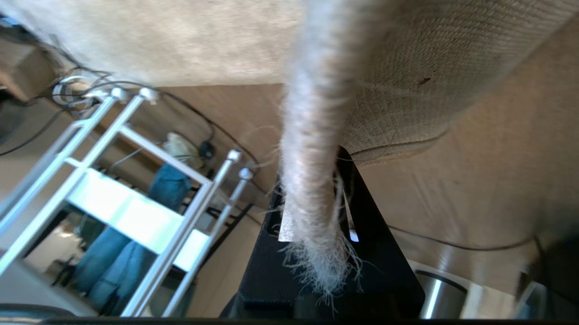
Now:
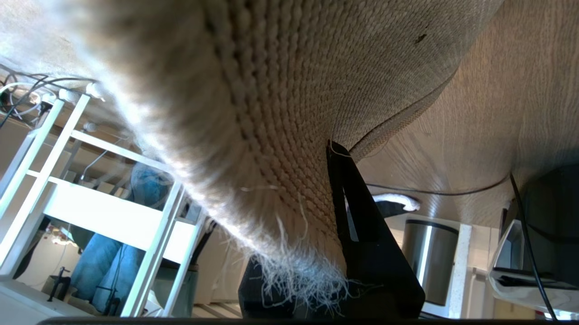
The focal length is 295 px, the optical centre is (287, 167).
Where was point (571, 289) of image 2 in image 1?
out of view
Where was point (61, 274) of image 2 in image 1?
[69, 262]
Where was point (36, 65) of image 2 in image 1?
[103, 63]
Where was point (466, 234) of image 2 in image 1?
[476, 294]
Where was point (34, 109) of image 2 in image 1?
[83, 102]
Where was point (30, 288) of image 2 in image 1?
[35, 270]
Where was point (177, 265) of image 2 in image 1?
[182, 274]
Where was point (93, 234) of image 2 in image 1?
[104, 228]
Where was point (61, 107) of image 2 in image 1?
[113, 103]
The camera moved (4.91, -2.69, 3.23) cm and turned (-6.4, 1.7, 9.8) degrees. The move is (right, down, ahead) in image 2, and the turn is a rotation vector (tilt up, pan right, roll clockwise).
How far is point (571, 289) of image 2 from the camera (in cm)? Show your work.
Match in image 1: out of view, so can't triangulate
Estimated depth ≈ 37.7 cm
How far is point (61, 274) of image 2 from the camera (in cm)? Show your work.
Match in image 1: (69, 262)
Lens distortion: small
With the camera's turn undone = (69, 262) rotated by (6.4, -1.7, -9.8) degrees = (80, 264)
Disparity in x = 80 - 61 = 19 px
Pixels from centre = 80 - 287 = -207 px
Depth = (focal length · move right - pixels from centre · move ahead) / disparity = (295 · 4.91 - (-207) · 3.23) / 19 = (1448.45 - (-668.61)) / 19 = 2117.06 / 19 = 111.4 cm
